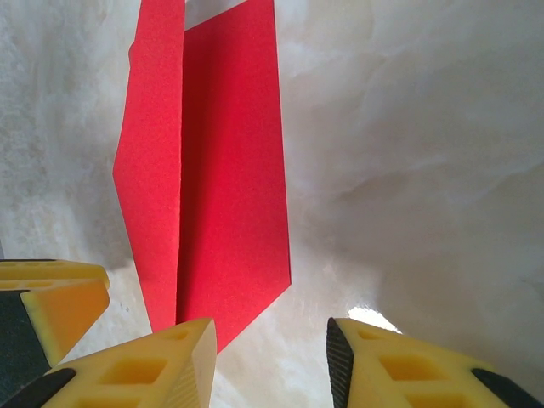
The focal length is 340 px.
L/R offset to the red paper at x=231, y=272 from the tips in centimetres? left 1.8 centimeters
How far ahead of your fingertips is the red paper at x=231, y=272, counting only the way the gripper faces in centimetres? 4.7 centimeters
